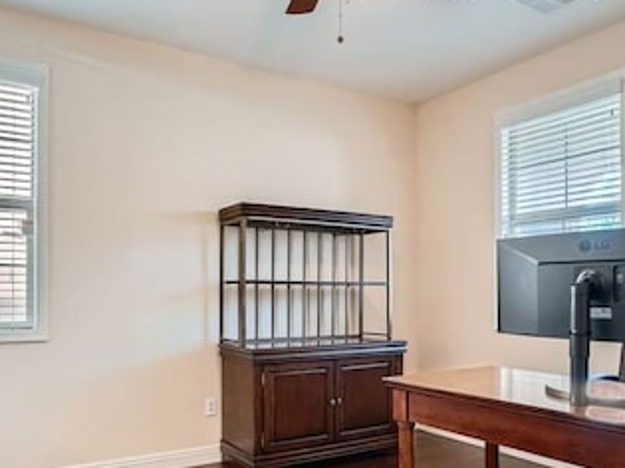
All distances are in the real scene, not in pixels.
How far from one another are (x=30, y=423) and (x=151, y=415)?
0.71 metres

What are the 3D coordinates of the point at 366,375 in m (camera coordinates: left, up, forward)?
(-0.37, -1.00, 3.92)

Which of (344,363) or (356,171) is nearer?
(344,363)

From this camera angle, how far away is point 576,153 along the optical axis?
12.5 feet

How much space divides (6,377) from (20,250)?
739 mm

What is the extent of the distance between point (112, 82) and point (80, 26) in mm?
357

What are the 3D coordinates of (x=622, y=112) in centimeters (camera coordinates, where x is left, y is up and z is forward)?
(-188, 73, 355)

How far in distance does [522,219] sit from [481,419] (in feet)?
7.73

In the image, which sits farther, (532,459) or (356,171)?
(356,171)

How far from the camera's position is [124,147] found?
12.2ft

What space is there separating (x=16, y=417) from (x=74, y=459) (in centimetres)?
43

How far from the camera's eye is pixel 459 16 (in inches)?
139

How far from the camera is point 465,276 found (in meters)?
4.48

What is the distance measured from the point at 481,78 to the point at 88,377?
353cm

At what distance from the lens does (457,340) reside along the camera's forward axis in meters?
4.50

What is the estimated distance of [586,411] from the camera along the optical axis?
1780mm

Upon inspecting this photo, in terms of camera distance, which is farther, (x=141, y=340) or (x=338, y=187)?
(x=338, y=187)

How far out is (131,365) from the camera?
11.8 ft

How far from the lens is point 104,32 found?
12.2 ft

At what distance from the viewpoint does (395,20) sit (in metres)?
3.57

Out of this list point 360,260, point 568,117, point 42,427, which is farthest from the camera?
point 360,260

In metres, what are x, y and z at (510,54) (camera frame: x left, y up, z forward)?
(-1.36, 1.21, 4.05)

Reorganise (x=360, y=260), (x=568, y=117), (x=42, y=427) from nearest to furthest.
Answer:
(x=42, y=427) → (x=568, y=117) → (x=360, y=260)
